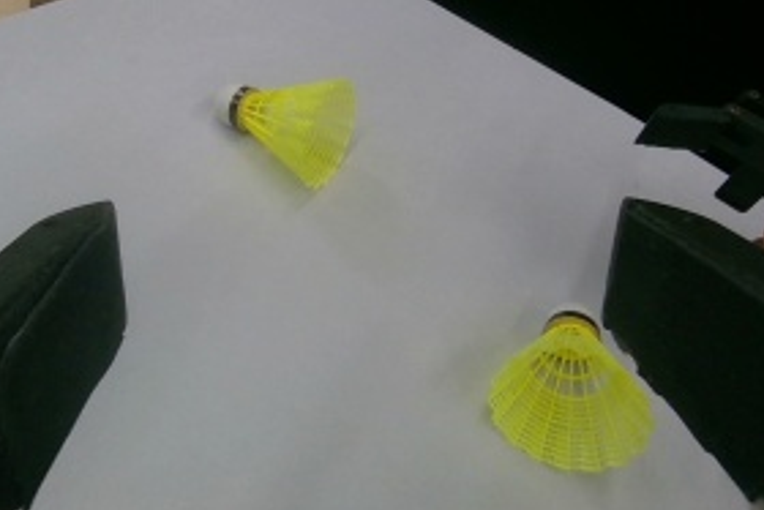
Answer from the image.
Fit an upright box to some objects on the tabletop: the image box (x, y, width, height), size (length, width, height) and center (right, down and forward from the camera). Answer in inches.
1. yellow shuttlecock: [488, 311, 167, 161], [2.4, 2.2, 1.7], [3.5, 2.5, 11.6] in
2. yellow shuttlecock: [218, 79, 139, 112], [3.2, 2.0, 2.2], [-2.1, -2.9, 12.9] in

